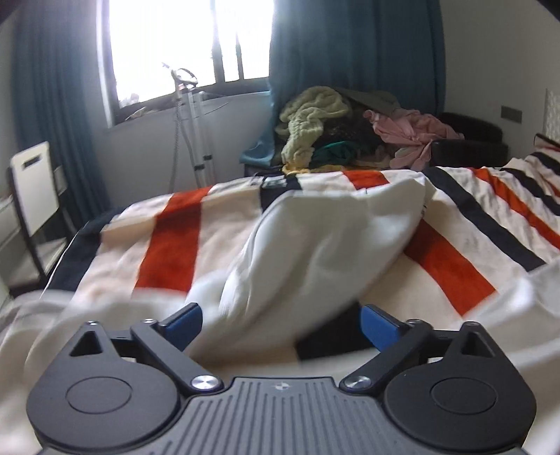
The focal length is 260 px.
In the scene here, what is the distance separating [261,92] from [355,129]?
0.65 metres

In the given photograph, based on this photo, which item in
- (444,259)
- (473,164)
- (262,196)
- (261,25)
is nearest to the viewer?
(444,259)

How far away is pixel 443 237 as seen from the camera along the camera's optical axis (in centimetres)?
43.7

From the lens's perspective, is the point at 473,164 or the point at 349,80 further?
the point at 349,80

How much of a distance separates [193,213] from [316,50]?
144.1 cm

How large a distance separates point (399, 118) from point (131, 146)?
5.593 feet

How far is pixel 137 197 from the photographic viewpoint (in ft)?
5.23

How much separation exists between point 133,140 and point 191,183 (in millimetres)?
518

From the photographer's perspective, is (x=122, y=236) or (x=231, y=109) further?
(x=231, y=109)

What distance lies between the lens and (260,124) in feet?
5.08

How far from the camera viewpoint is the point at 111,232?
436 mm

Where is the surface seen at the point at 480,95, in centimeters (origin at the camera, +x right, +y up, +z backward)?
(140.4, 105.6, -124.6)

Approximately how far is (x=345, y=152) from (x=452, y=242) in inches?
37.07

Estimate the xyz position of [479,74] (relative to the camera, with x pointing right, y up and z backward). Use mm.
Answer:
(1388, 1200, -1168)

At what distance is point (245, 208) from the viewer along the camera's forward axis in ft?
1.81

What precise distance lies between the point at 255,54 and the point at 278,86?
36.9 centimetres

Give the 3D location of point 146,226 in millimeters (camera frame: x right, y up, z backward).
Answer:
(-268, 33, -464)

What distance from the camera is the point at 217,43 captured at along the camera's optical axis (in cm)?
134.1

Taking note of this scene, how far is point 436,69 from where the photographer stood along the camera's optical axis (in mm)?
1451

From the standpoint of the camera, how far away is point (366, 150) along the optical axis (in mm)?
1284

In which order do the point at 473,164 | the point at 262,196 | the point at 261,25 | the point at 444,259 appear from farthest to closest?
the point at 261,25
the point at 473,164
the point at 262,196
the point at 444,259

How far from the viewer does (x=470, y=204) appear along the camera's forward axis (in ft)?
1.75

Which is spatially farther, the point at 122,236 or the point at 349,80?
the point at 349,80
